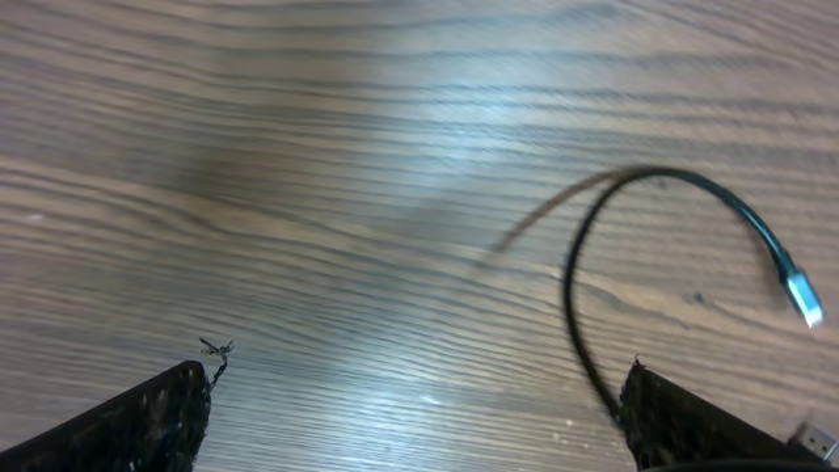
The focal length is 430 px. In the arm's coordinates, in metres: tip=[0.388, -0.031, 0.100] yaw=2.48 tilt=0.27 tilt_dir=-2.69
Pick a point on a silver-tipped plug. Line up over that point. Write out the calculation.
Silver-tipped plug: at (800, 289)
Where the gripper would land: (390, 259)
Error right in the picture ≈ 0.220 m
Error up in the picture ≈ -0.021 m
Picture right, in the arm's axes = (cos(yaw), sin(yaw)) = (cos(2.48), sin(2.48)) = (-0.789, 0.614)
Picture up, in the arm's axes = (-sin(yaw), cos(yaw)) = (-0.614, -0.789)
Move = error right * picture right + error up * picture up = 0.220 * (-0.789, 0.614) + (-0.021) * (-0.614, -0.789) = (-0.161, 0.152) m
Target = tip + move = (0.388, -0.031) + (-0.161, 0.152) = (0.227, 0.121) m
Distance to move = sqrt((-0.161)^2 + 0.152^2) = 0.221 m
Already lined up (within 0.02 m)? 0.221 >= 0.02, so no
